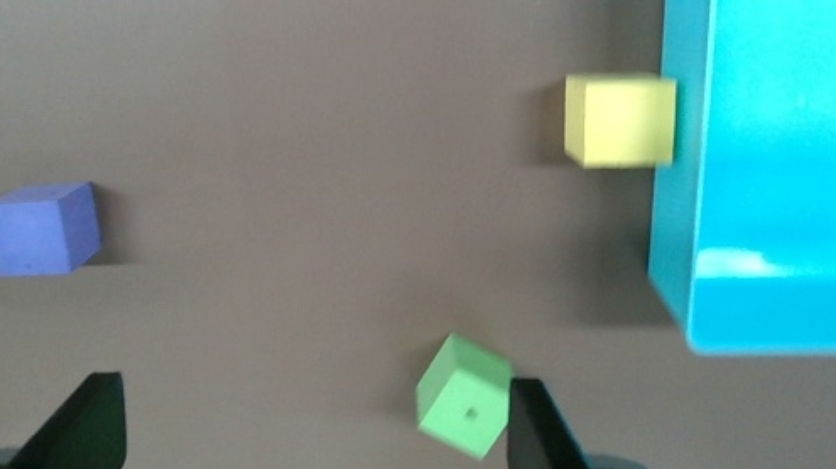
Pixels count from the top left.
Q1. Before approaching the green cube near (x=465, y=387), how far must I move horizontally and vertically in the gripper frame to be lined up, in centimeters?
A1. right: 9.2 centimeters and down: 16.2 centimeters

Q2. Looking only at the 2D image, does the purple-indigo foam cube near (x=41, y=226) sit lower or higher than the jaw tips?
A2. higher

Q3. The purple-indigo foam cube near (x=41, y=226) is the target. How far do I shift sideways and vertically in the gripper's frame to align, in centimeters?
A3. left: 23.5 centimeters and down: 3.5 centimeters

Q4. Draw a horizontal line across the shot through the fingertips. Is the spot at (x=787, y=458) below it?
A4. yes

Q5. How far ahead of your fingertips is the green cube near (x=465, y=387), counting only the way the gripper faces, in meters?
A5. 0.330 meters

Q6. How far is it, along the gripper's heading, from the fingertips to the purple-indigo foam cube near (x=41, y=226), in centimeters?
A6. 33.7 centimeters

